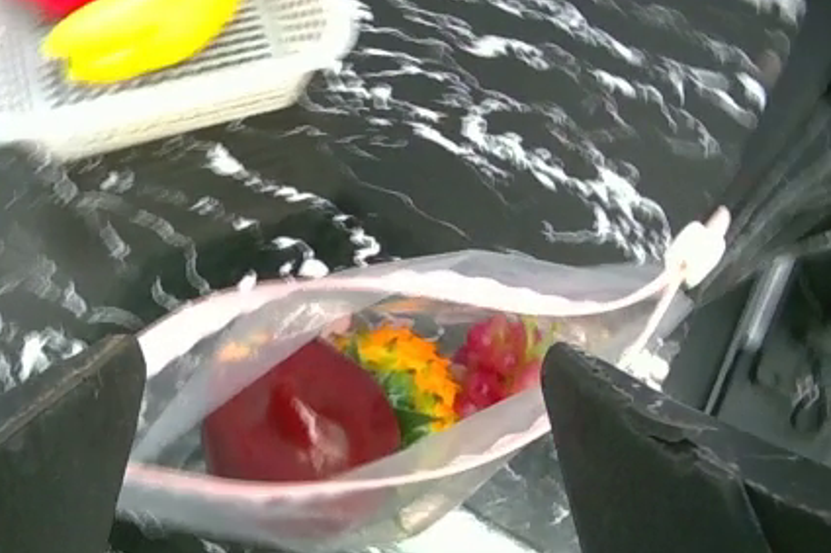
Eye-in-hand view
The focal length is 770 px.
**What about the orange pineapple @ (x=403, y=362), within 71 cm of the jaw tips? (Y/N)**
Y.

